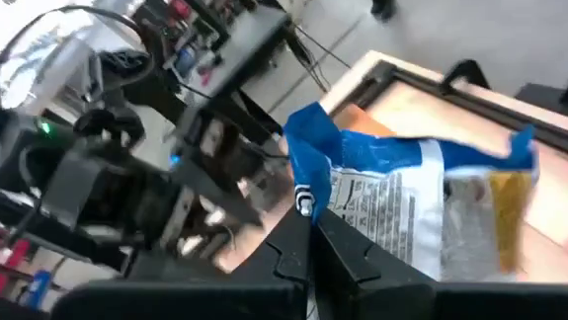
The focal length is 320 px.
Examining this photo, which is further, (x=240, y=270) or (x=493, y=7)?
(x=493, y=7)

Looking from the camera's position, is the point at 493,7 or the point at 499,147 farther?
the point at 493,7

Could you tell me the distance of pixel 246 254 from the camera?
2.307 feet

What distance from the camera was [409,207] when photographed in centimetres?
12.6

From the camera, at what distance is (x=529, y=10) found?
1.740 m

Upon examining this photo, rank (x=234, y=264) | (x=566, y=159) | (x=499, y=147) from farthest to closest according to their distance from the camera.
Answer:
(x=234, y=264), (x=499, y=147), (x=566, y=159)

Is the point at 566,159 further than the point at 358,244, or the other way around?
the point at 566,159

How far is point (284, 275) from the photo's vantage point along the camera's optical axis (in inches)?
2.37

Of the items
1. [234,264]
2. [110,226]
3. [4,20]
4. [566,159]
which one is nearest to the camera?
[110,226]

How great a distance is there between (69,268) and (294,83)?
3.272 m

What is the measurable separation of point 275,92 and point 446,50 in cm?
168.2

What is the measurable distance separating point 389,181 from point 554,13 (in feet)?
6.967

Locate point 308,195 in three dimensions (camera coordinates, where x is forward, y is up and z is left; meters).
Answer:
(0.104, -0.011, -0.008)

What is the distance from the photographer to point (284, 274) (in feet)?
0.199

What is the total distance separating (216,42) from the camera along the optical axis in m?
1.473

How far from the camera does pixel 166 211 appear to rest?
259mm

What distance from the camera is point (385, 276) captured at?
0.198 ft

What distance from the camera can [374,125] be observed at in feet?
1.874

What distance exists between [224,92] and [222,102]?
0.036 metres

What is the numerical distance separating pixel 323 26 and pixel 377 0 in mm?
740

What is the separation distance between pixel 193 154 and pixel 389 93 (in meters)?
0.547

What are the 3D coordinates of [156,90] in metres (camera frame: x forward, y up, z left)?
(0.575, 0.125, 0.229)

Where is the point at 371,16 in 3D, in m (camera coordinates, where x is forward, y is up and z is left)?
(2.941, 1.313, -0.803)
